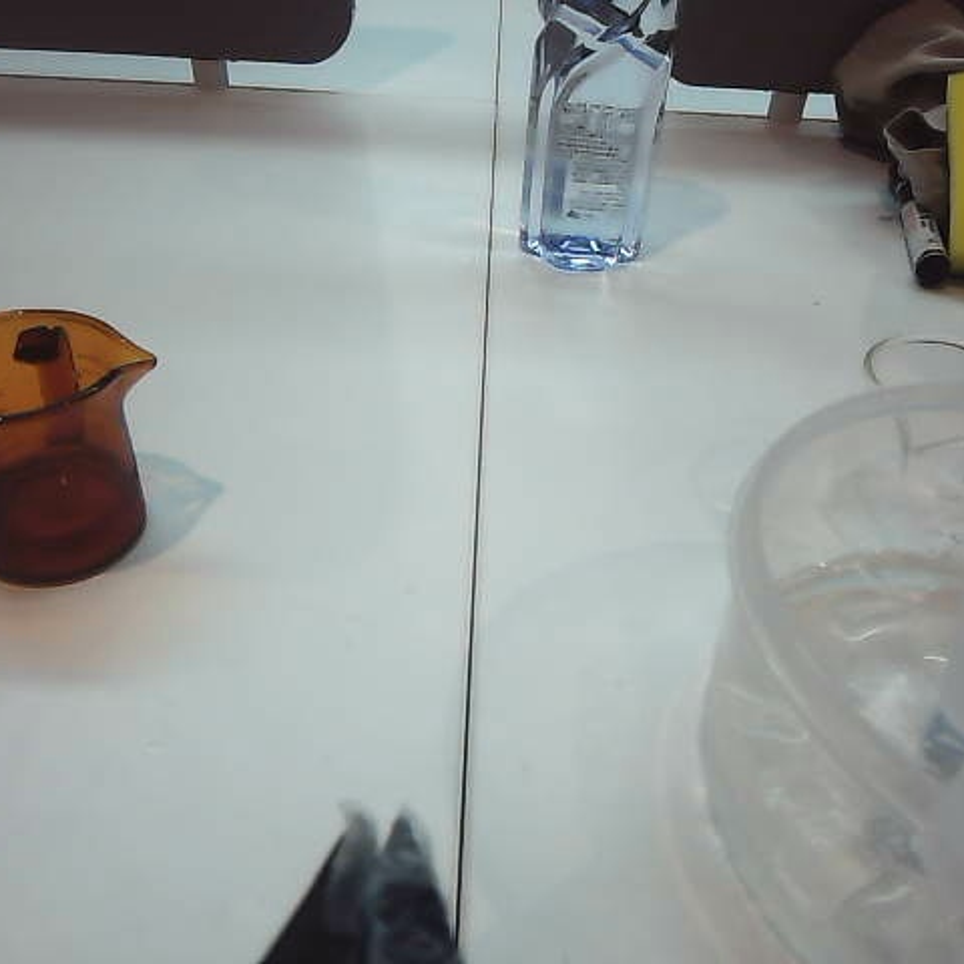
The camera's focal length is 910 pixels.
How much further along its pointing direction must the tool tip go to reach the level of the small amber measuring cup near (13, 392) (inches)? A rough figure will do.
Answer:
7
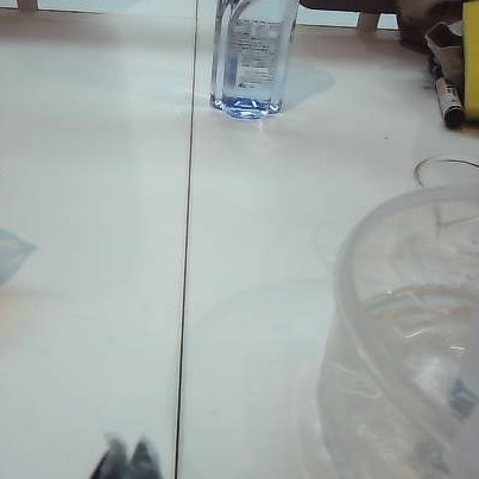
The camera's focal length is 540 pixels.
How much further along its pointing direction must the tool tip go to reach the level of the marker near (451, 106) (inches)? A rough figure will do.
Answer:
15
